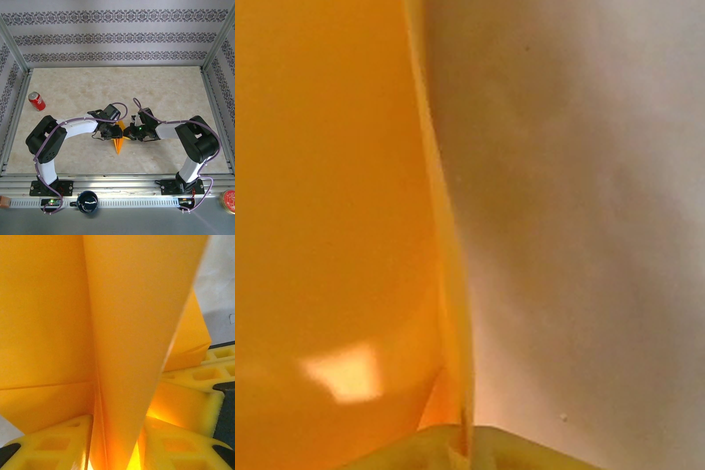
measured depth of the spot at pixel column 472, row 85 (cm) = 8.8
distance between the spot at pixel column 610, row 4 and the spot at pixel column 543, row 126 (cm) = 1.7
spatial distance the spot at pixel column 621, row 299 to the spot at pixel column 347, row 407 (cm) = 4.3
